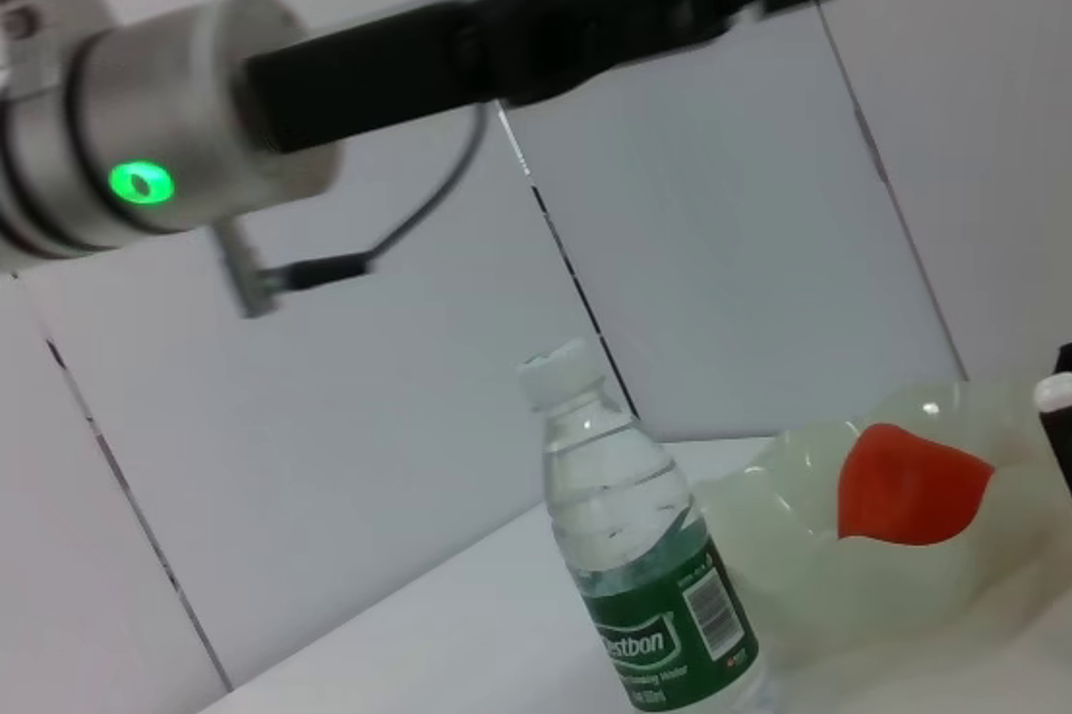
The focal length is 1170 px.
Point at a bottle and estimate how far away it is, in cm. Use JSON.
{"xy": [649, 598], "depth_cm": 45.2}
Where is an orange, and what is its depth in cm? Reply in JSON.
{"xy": [908, 478], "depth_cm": 52.7}
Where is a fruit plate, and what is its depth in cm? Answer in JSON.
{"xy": [871, 595], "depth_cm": 48.7}
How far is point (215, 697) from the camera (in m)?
0.870
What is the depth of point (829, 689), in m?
0.485
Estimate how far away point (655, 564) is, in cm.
45.1
